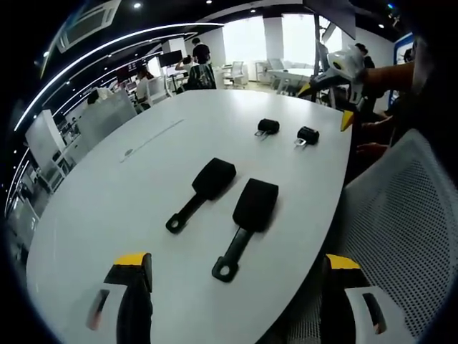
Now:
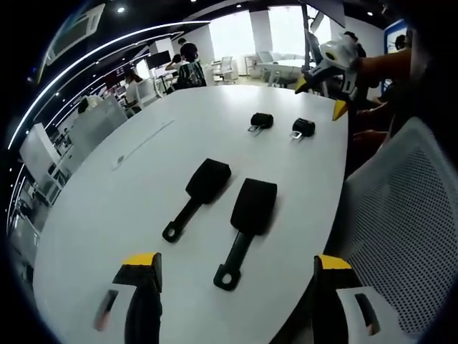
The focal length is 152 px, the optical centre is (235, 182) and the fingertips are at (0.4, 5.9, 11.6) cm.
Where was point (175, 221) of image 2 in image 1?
[179, 214]
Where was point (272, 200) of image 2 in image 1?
[273, 200]
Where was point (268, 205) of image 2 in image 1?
[269, 205]
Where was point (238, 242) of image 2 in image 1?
[238, 237]
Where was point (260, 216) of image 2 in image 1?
[261, 215]
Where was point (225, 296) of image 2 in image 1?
[221, 287]
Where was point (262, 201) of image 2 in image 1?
[263, 200]
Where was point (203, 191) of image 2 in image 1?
[208, 188]
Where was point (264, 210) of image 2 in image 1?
[265, 209]
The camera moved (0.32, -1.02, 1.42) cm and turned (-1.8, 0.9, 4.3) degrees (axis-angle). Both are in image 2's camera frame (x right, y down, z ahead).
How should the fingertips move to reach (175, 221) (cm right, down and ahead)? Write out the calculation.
Same point in image 1: (179, 214)
Lens distortion: small
With the camera's turn undone = (179, 214) rotated by (1.8, -0.9, -4.3) degrees = (179, 213)
Disparity in y = 213 − 221 = -8 px, too small to triangulate
Estimated depth ≈ 21.9 cm
Right of the camera ≈ -9.4 cm
Down from the camera ≈ 6.2 cm
From the fingertips = (right, down, depth) − fingertips = (-9.4, 6.2, 21.9) − (0.4, 5.9, 11.6) = (-9.8, 0.3, 10.3) cm
Between the fingers? no
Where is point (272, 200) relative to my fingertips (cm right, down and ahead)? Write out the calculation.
Same point in image 1: (273, 200)
Lens distortion: small
With the camera's turn undone = (273, 200) rotated by (1.8, -0.9, -4.3) degrees = (271, 192)
Disparity in y = 192 − 200 = -8 px, too small to triangulate
Estimated depth ≈ 19.7 cm
Right of the camera = (x − centre x) × depth ÷ focal length = (272 − 235) × 19.7 ÷ 152 = 4.8 cm
Down from the camera = (y − centre y) × depth ÷ focal length = (200 − 182) × 19.7 ÷ 152 = 2.3 cm
From the fingertips = (right, down, depth) − fingertips = (4.8, 2.3, 19.7) − (0.4, 5.9, 11.6) = (4.4, -3.6, 8.1) cm
Between the fingers? no
